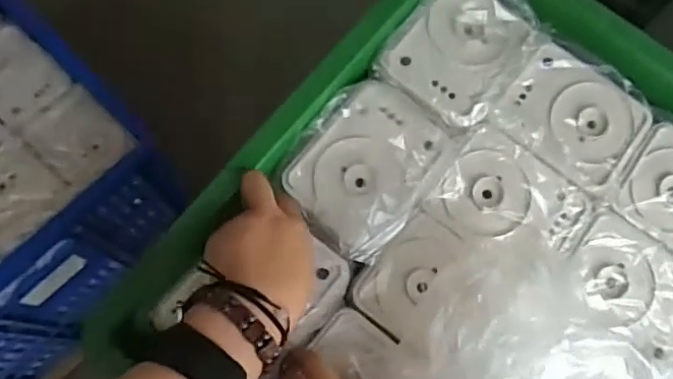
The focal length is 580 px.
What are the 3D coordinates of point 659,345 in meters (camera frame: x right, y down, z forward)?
(0.264, 0.128, 0.446)

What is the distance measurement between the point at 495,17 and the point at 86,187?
1.761ft

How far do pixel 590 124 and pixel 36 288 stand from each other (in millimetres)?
717

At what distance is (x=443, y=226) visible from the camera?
0.468 meters

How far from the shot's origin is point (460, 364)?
36.6 centimetres

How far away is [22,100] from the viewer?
2.587ft

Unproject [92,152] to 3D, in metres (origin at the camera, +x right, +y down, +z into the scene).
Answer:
(-0.307, -0.045, 0.774)

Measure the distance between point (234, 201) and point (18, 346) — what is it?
659 mm

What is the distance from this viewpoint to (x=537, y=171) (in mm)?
482

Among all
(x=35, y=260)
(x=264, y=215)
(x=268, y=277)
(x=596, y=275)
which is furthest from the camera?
(x=35, y=260)

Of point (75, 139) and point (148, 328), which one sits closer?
point (148, 328)

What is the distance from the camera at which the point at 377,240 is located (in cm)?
44.8

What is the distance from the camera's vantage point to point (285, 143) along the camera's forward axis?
468 mm

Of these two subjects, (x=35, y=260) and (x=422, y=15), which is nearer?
(x=422, y=15)

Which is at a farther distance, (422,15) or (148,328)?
(422,15)

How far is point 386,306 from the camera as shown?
44.6 cm

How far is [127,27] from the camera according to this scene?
1.404 m

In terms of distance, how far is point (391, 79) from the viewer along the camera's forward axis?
49.3cm

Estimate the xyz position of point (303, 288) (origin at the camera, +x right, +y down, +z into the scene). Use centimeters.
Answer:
(-2.1, 6.6, 38.9)

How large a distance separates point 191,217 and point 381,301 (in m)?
0.155

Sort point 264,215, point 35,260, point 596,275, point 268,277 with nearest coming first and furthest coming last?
point 268,277 → point 264,215 → point 596,275 → point 35,260

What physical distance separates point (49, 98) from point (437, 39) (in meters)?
0.538

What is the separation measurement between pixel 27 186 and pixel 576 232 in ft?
2.131
